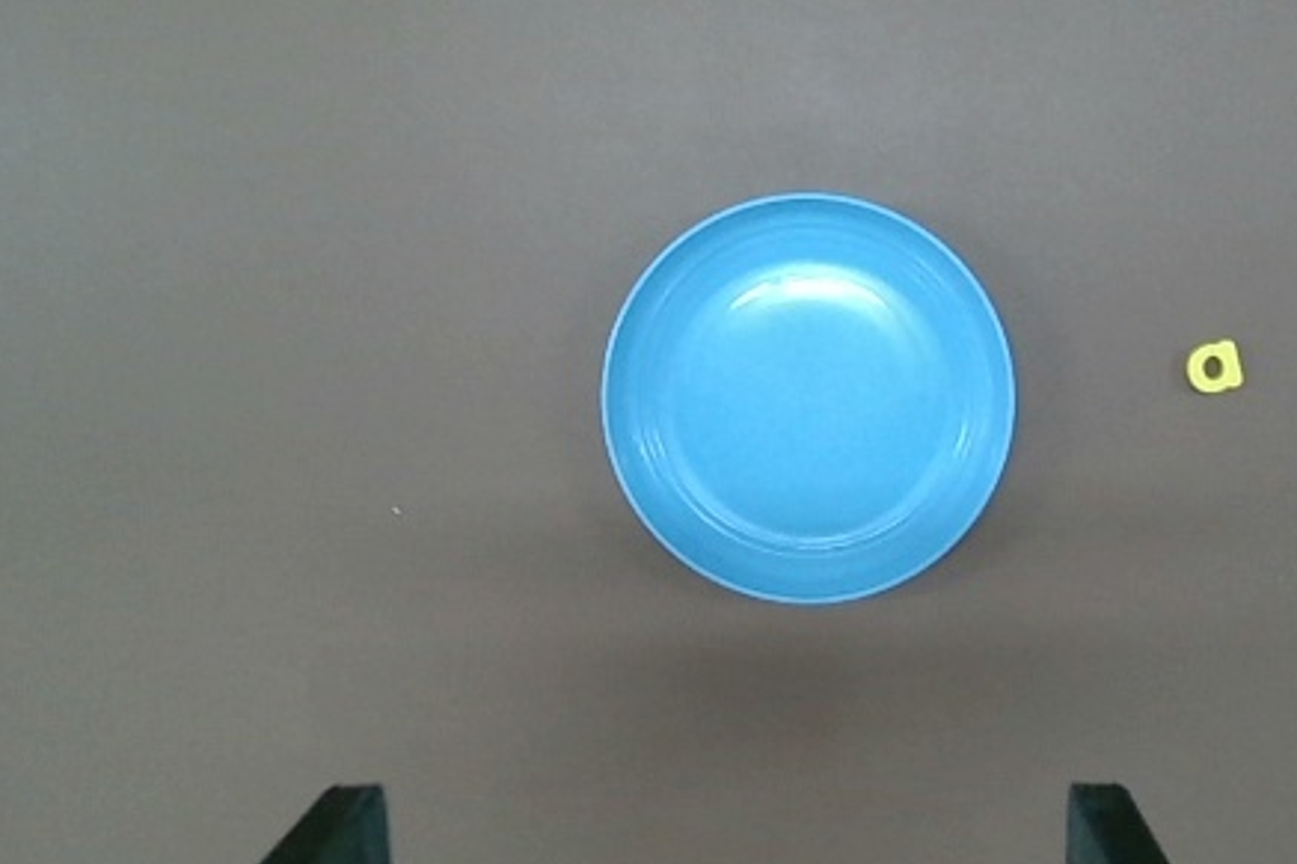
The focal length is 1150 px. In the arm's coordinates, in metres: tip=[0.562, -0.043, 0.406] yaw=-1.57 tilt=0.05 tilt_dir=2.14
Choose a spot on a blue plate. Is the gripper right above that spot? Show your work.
Blue plate: at (805, 363)
Going straight down, the gripper lands at: (820, 405)
Gap right in the image ≈ -0.007 m
Gap up in the image ≈ 0.020 m
Image right, in the arm's axes = (cos(yaw), sin(yaw)) = (cos(-1.57), sin(-1.57)) = (0.001, -1.000)
Image up, in the arm's axes = (-sin(yaw), cos(yaw)) = (1.000, 0.001)
Move = gap right × image right + gap up × image up = -0.007 × (0.001, -1.000) + 0.020 × (1.000, 0.001) = (0.020, 0.007) m
New position = tip + move = (0.562, -0.043) + (0.020, 0.007) = (0.582, -0.036) m
Length of the move = √(0.020² + 0.007²) = 0.021 m
Lined up (within 0.02 m)? 0.021 ≥ 0.02, so no
